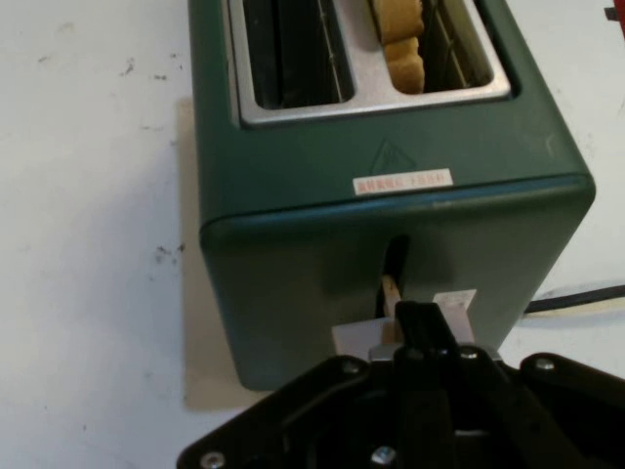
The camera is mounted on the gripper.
Input: Would you say the spot at pixel column 42, row 342 lies more than 50 cm from where the camera is? Format: JSON
Output: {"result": false}
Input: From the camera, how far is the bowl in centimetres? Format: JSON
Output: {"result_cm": null}
Input: Estimate the camera's range to the lever. Use centimetres. Format: JSON
Output: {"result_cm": 20.6}
